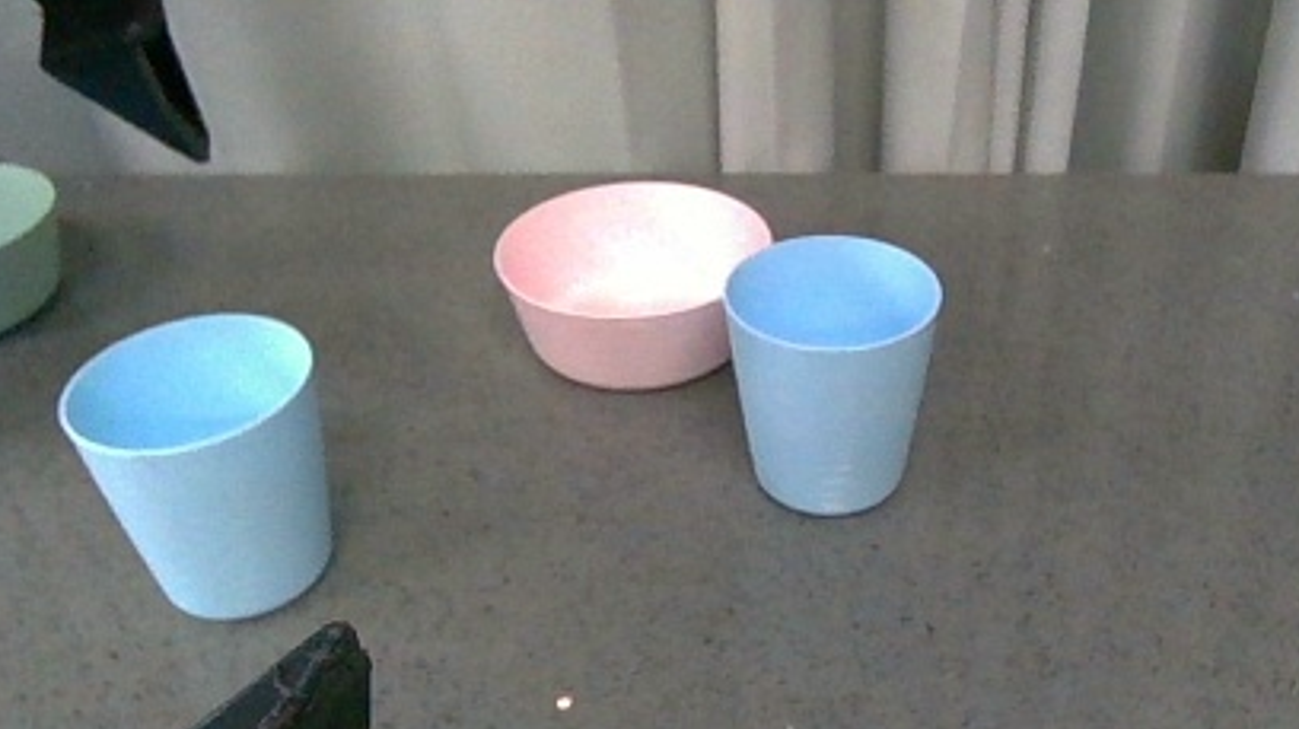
[request] Is the breadth of the cup at (205,479) smaller than 0.14 meters? Return JSON.
[reply] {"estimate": true}
[request] What is the distance between the camera and the cup at (205,479)? (in m) Round it. Return JSON.
[reply] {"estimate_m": 0.39}
[request] Guess the length of the cup at (205,479). (in m) Round it. Return JSON.
[reply] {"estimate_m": 0.10}
